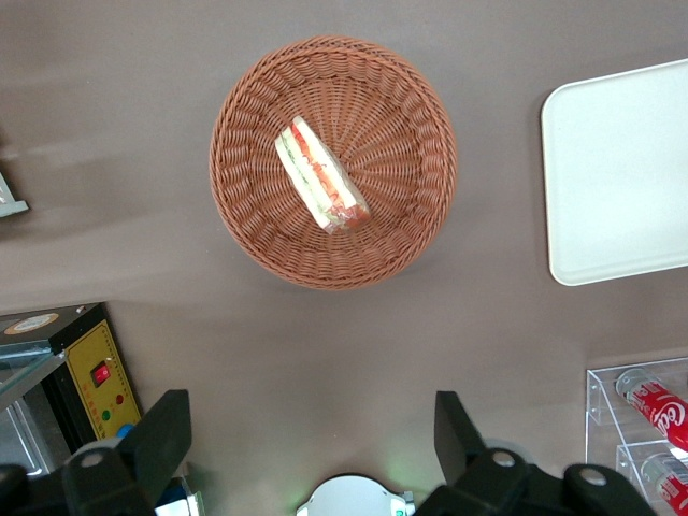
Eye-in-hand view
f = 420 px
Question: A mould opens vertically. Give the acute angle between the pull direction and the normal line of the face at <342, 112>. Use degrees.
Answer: approx. 6°

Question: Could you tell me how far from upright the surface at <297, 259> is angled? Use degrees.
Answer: approx. 33°

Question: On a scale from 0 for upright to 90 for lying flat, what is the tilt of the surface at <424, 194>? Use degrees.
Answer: approx. 29°

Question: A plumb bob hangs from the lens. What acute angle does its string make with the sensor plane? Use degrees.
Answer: approx. 73°

